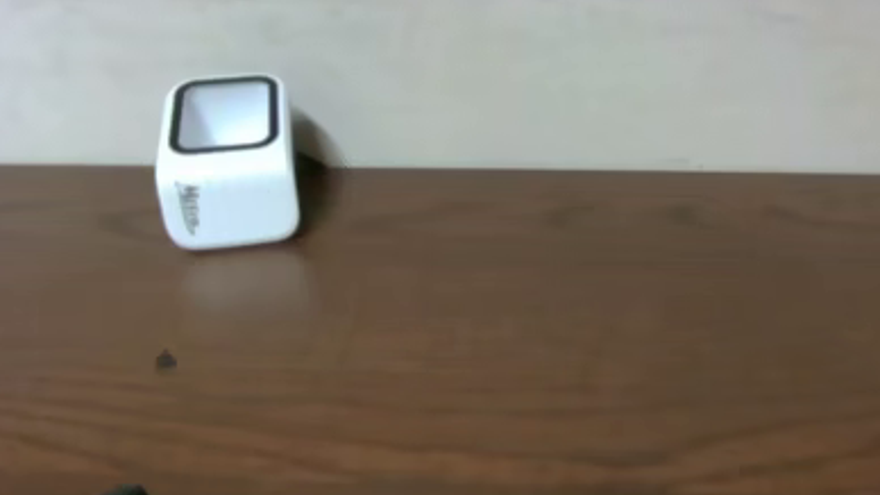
Q: I'd like to know the width of the white barcode scanner. Measure in cm. Roughly is fine. Write numbers in words.
A: nine centimetres
Q: Guess how far the white barcode scanner is from the lens. Measure in cm. Roughly is fine. Write numbers in words.
A: forty-seven centimetres
